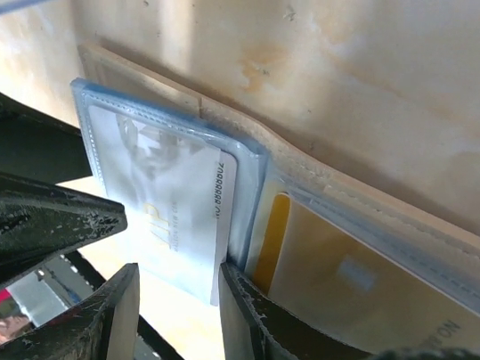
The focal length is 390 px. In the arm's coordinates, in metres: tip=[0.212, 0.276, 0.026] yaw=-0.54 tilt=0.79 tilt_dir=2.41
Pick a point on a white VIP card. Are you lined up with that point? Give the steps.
White VIP card: pixel (166, 174)
Spot straight below the gripper: (193, 258)
Error right in the picture ≈ -0.008 m
Error up in the picture ≈ 0.039 m
Picture right, in the arm's axes = (cos(yaw), sin(yaw)) = (cos(-0.54), sin(-0.54)) = (0.858, -0.514)
Picture up, in the arm's axes = (-sin(yaw), cos(yaw)) = (0.514, 0.858)
Move = error right · picture right + error up · picture up = -0.008 · (0.858, -0.514) + 0.039 · (0.514, 0.858) = (0.013, 0.038) m
New position = tip + move = (0.212, 0.276) + (0.013, 0.038) = (0.225, 0.314) m
Length of the move = √(0.013² + 0.038²) = 0.040 m
Lined up (within 0.02 m)? 0.040 ≥ 0.02, so no
